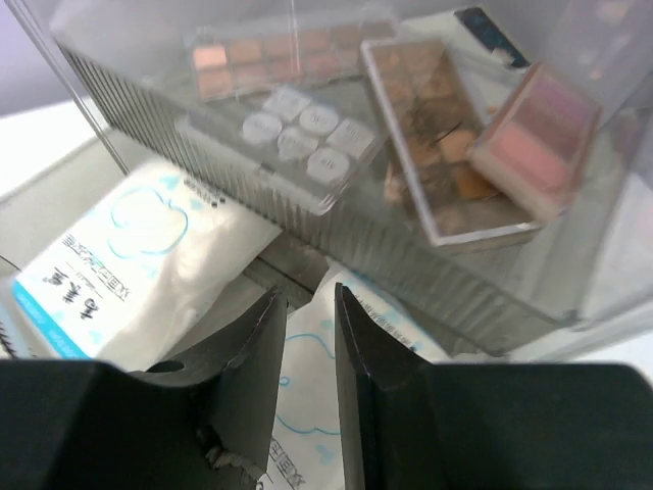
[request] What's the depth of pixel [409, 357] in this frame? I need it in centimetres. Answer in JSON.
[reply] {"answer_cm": 8.2}
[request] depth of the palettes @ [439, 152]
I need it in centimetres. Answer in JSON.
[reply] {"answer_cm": 18.5}
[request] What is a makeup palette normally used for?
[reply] It holds colored powders that people put on their face or eyes.
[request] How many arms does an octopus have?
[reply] An octopus has eight arms.
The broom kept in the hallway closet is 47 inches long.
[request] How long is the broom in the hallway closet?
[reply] The broom is 47 inches long.
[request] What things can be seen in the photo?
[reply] Makeup palettes, a clear plastic bin, white soft packs, black gripper fingers
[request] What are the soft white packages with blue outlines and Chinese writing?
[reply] Soft plastic packs, perhaps of tissues or cotton
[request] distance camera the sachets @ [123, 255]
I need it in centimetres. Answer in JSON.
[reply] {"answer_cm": 19.2}
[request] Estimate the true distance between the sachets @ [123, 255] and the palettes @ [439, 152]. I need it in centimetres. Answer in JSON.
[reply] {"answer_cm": 15.8}
